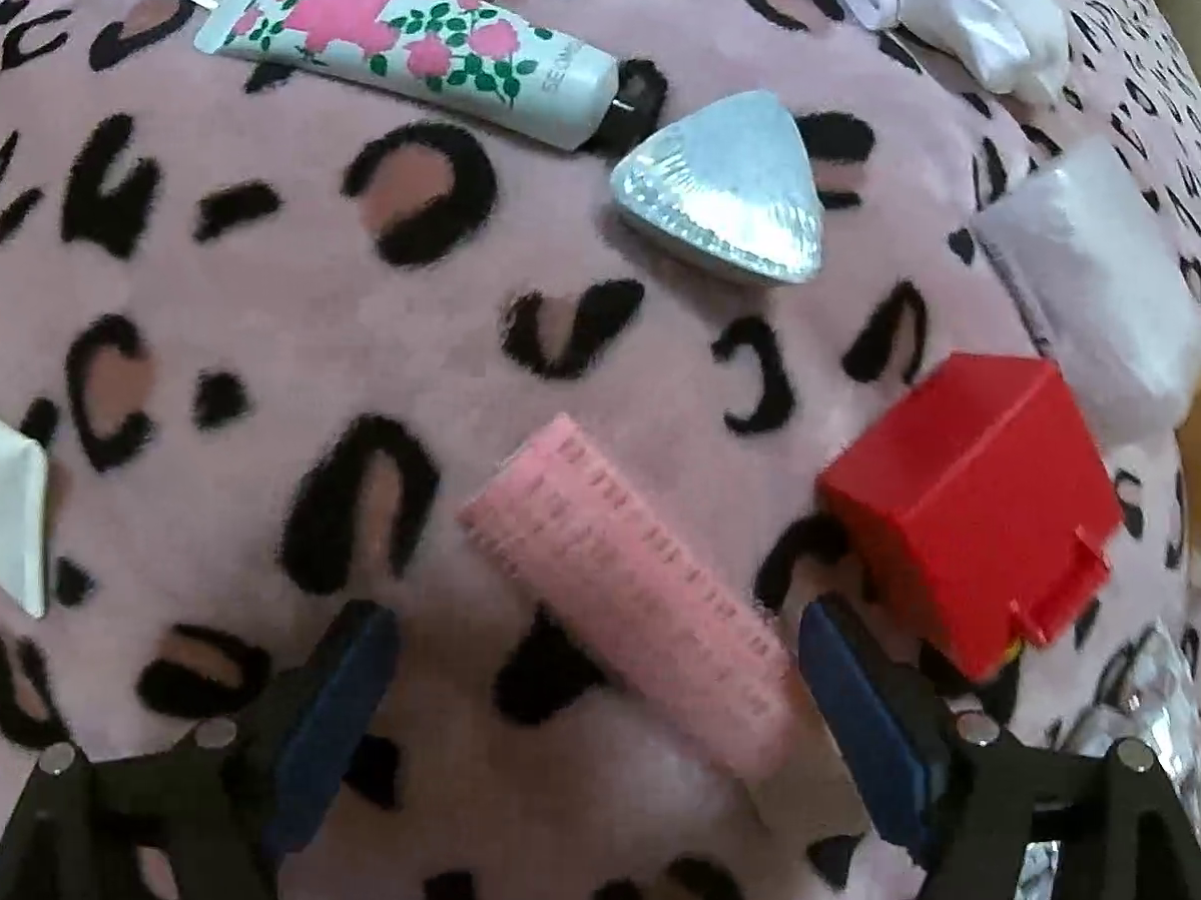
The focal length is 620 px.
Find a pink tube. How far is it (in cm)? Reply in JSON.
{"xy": [624, 600], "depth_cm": 10.5}
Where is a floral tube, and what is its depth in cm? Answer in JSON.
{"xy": [414, 34], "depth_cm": 10.7}
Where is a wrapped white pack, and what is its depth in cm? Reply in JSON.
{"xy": [1095, 278], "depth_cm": 11.8}
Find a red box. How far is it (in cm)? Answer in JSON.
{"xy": [966, 491], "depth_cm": 9.6}
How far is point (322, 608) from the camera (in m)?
0.101
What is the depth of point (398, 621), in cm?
10.4
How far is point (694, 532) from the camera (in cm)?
11.9
